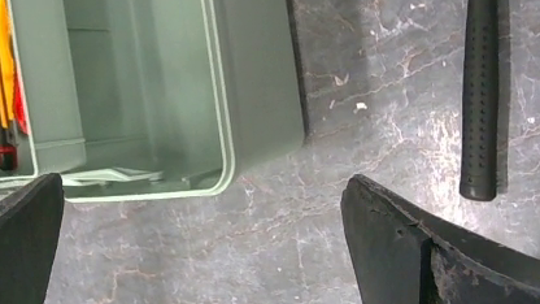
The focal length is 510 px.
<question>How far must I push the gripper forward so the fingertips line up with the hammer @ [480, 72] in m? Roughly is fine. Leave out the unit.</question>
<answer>0.12</answer>
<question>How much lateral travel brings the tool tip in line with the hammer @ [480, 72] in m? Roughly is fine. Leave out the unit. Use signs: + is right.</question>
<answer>0.16</answer>
